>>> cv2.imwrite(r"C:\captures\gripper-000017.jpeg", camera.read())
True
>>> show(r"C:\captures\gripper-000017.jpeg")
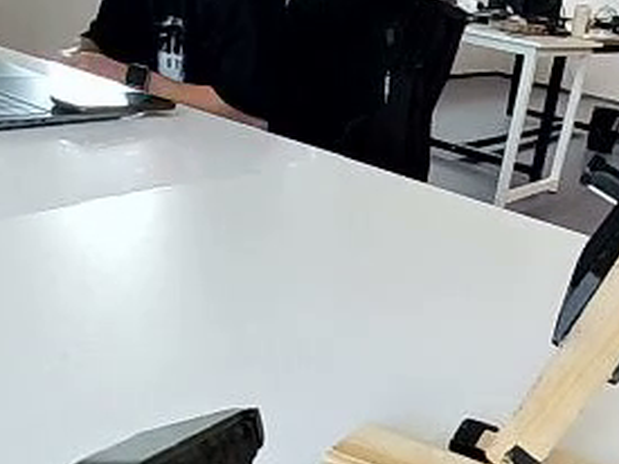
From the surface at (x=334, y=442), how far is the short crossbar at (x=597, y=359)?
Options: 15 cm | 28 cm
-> 15 cm
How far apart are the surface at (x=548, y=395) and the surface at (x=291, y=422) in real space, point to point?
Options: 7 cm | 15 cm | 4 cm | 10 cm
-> 15 cm
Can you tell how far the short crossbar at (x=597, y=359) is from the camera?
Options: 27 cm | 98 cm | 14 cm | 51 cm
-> 27 cm
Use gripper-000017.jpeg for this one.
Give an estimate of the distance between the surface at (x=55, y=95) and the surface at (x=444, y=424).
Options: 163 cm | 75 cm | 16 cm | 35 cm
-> 75 cm
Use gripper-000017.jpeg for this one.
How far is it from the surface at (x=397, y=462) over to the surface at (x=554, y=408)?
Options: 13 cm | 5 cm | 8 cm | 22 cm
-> 8 cm
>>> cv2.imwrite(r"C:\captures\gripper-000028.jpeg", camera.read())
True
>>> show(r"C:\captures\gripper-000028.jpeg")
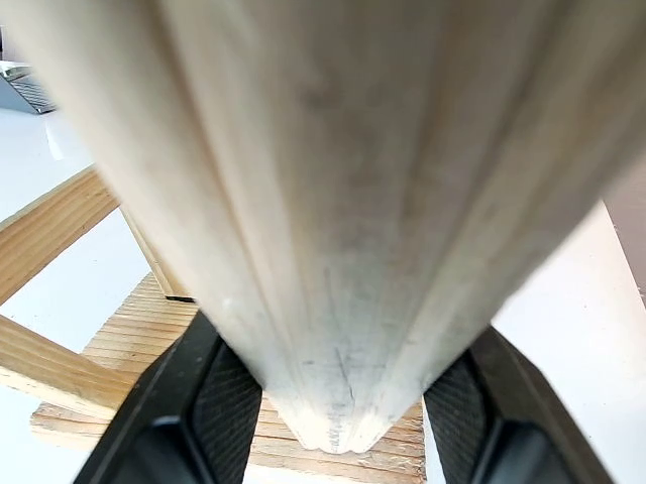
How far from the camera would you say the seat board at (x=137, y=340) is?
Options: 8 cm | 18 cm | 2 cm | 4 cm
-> 18 cm
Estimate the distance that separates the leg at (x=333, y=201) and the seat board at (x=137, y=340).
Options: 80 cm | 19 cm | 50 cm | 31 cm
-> 19 cm
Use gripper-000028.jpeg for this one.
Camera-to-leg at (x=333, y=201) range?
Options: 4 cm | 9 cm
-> 4 cm
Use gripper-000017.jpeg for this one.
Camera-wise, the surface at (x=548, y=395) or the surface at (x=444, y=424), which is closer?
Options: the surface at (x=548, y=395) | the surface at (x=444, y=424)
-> the surface at (x=548, y=395)
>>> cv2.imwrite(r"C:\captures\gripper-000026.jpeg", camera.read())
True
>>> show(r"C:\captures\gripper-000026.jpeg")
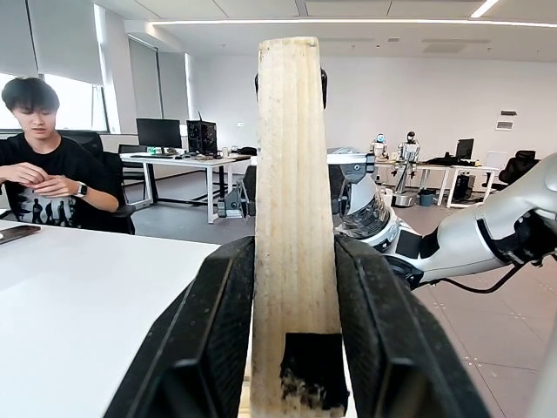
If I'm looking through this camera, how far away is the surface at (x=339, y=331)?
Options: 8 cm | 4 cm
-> 8 cm
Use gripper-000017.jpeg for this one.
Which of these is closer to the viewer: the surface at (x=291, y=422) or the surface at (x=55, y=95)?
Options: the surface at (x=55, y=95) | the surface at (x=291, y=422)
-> the surface at (x=291, y=422)
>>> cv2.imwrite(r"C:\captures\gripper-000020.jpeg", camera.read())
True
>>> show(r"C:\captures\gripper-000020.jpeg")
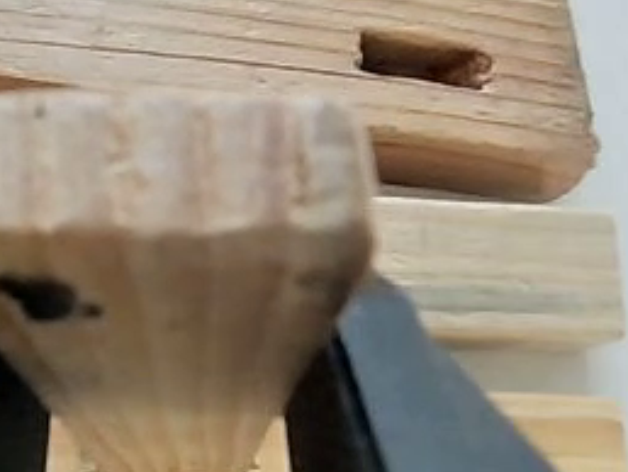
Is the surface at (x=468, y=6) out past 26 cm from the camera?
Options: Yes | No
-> No
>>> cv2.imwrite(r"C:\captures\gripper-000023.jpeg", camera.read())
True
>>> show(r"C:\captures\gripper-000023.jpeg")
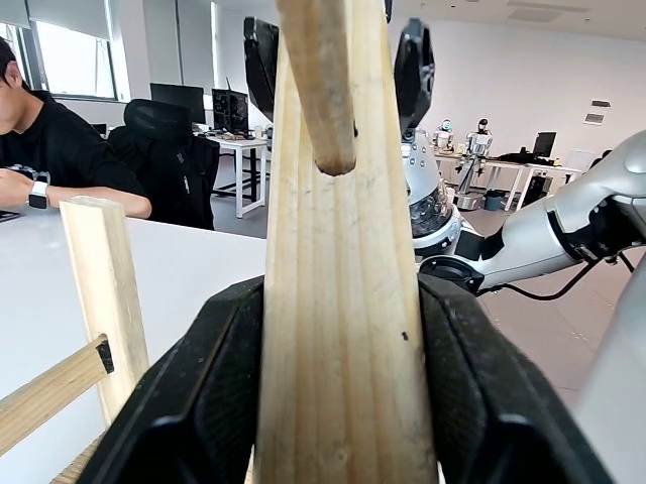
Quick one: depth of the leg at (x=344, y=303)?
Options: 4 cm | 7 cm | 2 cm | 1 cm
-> 7 cm
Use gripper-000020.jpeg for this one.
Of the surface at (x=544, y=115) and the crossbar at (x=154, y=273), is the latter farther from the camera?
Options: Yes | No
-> No
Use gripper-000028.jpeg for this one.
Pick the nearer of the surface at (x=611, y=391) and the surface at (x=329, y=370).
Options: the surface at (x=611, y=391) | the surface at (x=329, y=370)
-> the surface at (x=329, y=370)
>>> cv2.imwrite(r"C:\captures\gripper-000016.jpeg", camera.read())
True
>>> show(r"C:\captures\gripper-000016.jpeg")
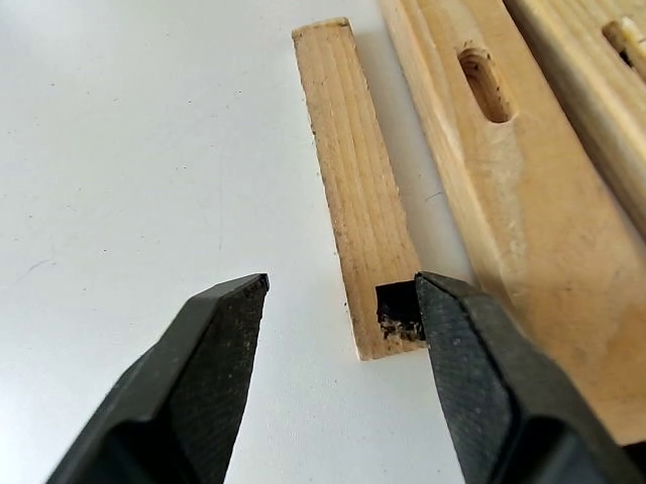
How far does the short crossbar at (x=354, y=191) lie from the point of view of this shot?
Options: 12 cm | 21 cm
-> 12 cm
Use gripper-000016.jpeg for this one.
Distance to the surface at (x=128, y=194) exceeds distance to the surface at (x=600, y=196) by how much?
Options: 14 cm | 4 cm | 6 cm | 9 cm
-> 4 cm
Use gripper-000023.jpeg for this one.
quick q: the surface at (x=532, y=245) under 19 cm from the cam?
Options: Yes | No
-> No
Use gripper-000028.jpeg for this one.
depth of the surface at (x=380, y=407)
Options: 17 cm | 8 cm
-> 8 cm
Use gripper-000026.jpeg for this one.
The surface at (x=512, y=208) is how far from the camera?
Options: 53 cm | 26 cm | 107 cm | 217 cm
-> 26 cm
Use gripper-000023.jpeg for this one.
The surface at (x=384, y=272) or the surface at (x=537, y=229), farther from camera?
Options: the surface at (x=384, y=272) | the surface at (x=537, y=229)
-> the surface at (x=537, y=229)
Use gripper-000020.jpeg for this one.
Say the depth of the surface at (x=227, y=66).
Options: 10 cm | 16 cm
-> 16 cm
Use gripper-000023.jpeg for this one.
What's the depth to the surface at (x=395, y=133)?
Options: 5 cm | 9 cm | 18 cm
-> 9 cm
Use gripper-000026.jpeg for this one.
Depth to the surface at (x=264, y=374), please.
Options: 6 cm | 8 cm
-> 8 cm
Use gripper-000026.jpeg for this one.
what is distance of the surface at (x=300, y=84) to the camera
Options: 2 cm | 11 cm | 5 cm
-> 11 cm
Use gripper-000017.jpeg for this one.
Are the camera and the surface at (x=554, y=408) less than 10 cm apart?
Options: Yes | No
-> No
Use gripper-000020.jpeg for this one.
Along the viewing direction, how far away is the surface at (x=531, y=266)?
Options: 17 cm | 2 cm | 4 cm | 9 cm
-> 17 cm
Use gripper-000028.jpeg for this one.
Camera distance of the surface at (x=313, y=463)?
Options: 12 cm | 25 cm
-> 12 cm
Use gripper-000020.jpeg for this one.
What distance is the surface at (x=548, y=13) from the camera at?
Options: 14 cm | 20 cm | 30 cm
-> 20 cm
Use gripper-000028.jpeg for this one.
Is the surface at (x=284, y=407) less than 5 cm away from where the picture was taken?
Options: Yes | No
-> No
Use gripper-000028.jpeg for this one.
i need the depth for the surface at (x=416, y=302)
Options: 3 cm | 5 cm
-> 5 cm
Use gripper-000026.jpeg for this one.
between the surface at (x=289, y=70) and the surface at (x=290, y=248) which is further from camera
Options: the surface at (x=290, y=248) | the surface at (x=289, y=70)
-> the surface at (x=289, y=70)
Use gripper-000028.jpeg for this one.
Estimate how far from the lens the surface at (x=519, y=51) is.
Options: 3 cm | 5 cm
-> 3 cm
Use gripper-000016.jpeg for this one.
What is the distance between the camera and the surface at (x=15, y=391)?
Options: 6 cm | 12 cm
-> 12 cm
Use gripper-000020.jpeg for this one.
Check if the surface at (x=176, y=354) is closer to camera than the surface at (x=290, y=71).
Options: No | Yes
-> Yes
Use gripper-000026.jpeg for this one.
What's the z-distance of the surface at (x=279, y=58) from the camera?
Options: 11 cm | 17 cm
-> 11 cm
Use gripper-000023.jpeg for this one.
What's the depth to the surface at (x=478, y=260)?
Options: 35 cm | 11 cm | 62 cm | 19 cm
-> 35 cm
